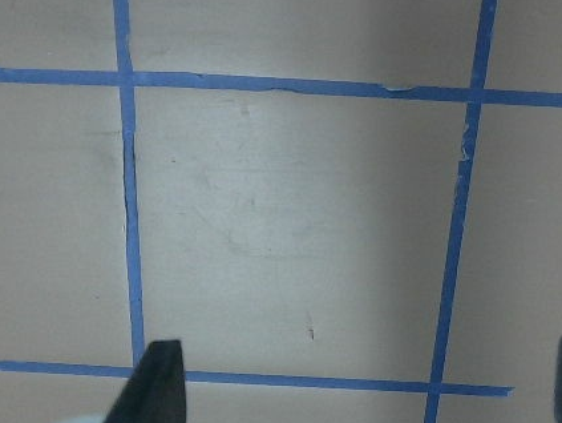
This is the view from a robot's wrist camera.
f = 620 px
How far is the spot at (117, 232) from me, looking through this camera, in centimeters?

Its depth is about 47.0 cm.

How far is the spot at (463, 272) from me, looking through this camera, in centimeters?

Its depth is about 46.0 cm.

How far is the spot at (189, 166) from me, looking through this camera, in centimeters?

Its depth is about 44.8 cm.

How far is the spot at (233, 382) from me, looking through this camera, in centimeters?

Its depth is about 50.9 cm.

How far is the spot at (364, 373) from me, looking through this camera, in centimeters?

Its depth is about 49.6 cm.

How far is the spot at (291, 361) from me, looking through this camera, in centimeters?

Its depth is about 49.7 cm.

